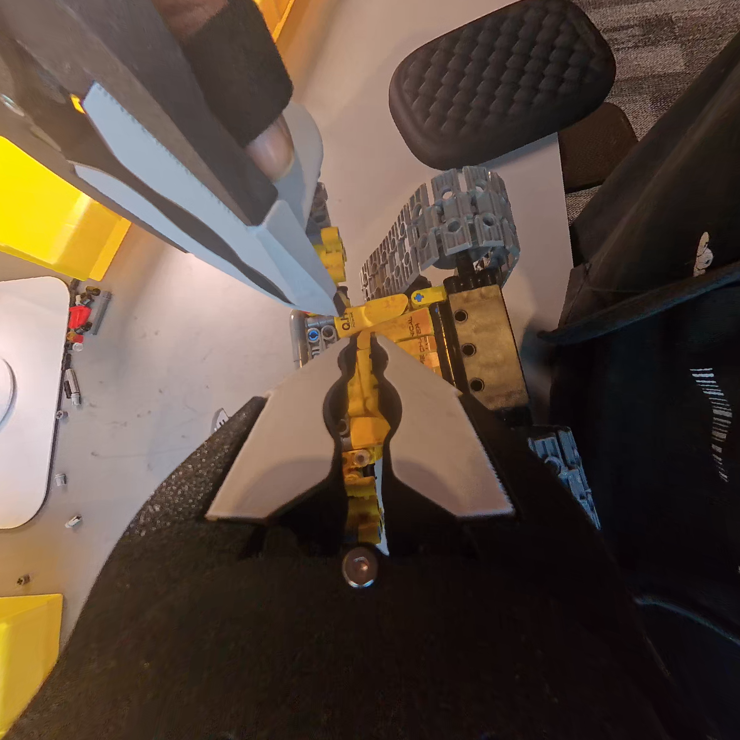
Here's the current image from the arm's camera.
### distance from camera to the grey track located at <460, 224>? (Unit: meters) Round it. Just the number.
0.13

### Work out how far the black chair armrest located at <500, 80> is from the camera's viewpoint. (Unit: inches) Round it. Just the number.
10

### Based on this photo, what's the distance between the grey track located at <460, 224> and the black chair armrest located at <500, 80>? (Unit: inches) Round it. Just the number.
9

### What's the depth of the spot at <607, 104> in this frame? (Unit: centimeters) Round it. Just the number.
34

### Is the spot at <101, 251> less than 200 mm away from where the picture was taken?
no

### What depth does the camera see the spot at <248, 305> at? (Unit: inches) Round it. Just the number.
11

